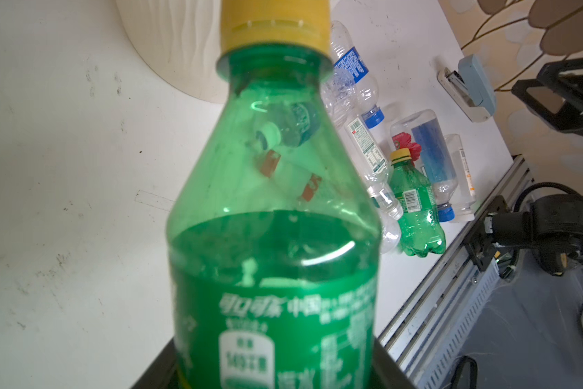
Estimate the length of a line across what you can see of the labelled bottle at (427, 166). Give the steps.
Real span ≈ 17.6 cm
Edges: (410, 116), (446, 221)
Span in pixels = √((446 - 410)² + (221 - 116)²) = 111 px
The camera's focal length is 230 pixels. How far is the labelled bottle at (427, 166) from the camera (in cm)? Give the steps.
Distance from the camera = focal length × real span / span in pixels = 230 × 17.6 / 111 = 36.5 cm
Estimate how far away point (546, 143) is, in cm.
58.6
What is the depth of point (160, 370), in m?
0.060
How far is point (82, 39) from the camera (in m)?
0.249
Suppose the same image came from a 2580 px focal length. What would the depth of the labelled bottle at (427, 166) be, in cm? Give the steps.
Distance from the camera = focal length × real span / span in pixels = 2580 × 17.6 / 111 = 409.1 cm
